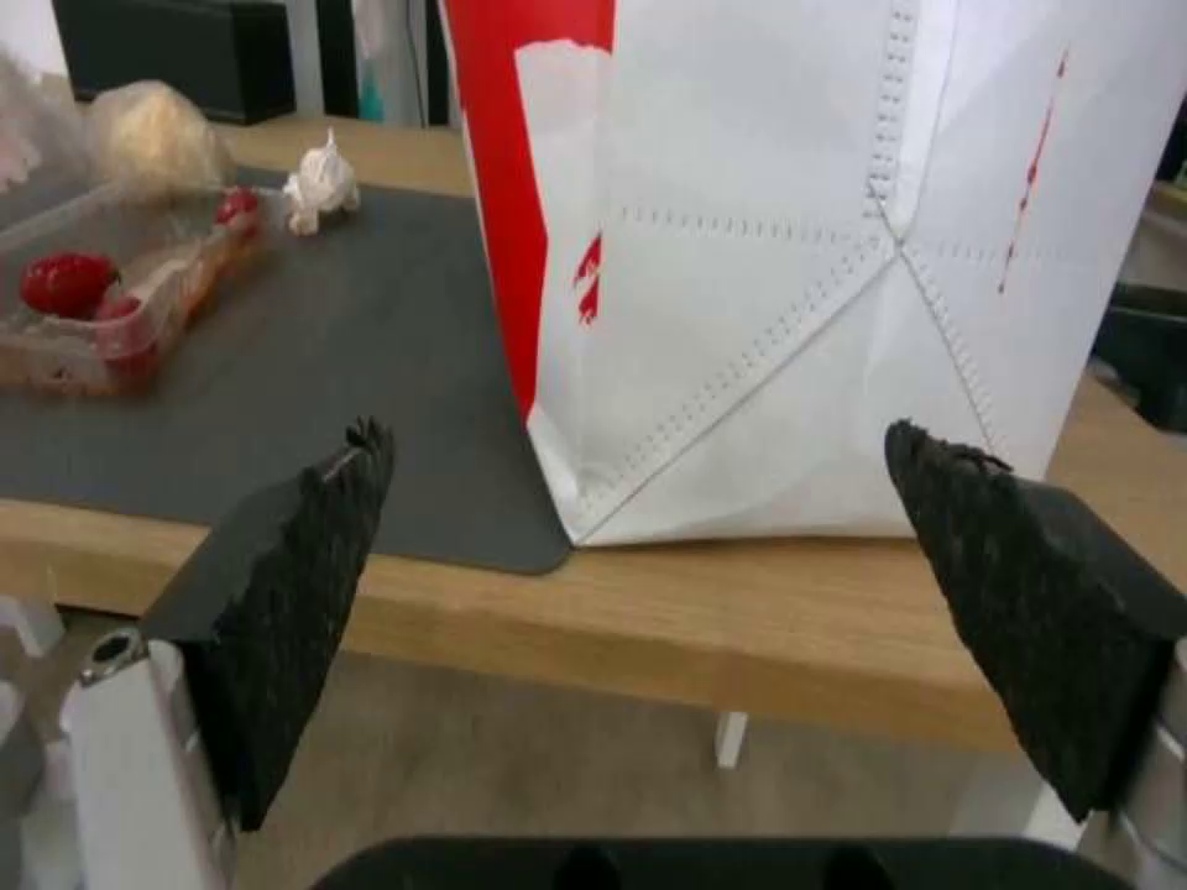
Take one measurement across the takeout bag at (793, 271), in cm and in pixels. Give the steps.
Physical size ≈ 23.0 cm
Edge pixels: (491, 271), (1115, 271)
Apparent size = 1115 - 491 = 624 px
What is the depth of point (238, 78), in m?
0.681
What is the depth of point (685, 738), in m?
1.119
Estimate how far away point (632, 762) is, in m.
1.070
